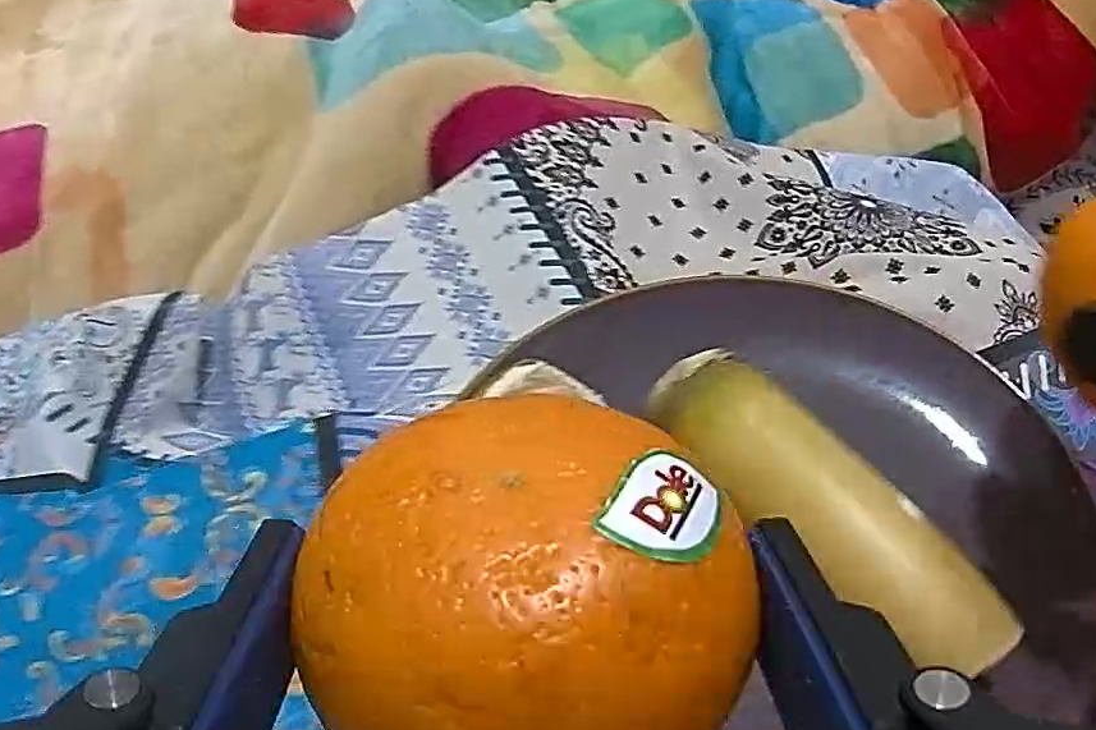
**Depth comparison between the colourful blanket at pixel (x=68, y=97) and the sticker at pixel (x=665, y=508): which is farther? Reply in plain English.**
The colourful blanket is more distant.

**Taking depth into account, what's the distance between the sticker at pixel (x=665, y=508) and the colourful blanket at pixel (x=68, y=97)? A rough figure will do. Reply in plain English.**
Estimated: 18 in.

